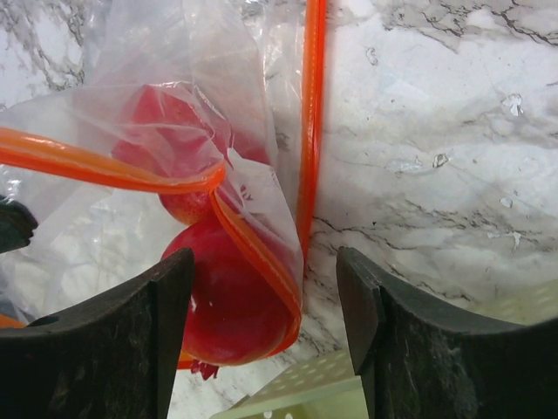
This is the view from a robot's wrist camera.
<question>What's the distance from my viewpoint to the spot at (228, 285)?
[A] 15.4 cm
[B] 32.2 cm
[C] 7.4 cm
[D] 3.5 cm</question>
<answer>[A]</answer>
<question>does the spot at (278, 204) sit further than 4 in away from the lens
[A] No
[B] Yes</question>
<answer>[B]</answer>
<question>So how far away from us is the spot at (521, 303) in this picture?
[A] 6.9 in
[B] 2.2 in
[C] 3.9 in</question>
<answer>[A]</answer>
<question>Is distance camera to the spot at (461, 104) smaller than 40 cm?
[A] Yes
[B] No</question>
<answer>[A]</answer>
